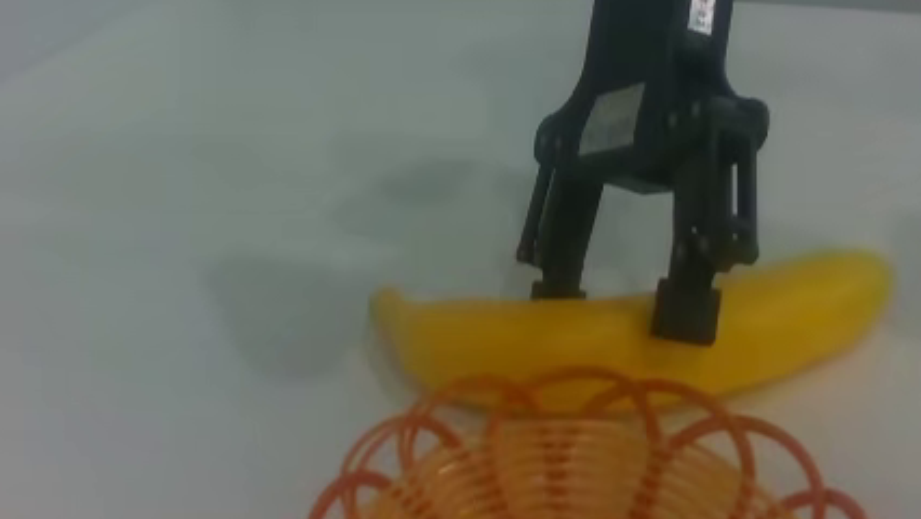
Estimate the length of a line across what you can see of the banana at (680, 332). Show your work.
Actual size ~ 17.0 cm
Edge pixels: (396, 358), (881, 314)
Size in the image = sqrt((881 - 396)**2 + (358 - 314)**2) = 487 px
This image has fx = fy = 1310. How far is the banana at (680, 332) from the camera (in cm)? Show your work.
Depth = focal length * actual size / size in the image = 1310 * 17.0 / 487 = 45.7 cm
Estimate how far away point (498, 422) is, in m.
0.360
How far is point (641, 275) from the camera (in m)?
0.521
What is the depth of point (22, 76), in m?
0.775
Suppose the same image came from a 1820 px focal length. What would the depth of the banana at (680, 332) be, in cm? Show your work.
Depth = focal length * actual size / size in the image = 1820 * 17.0 / 487 = 63.5 cm
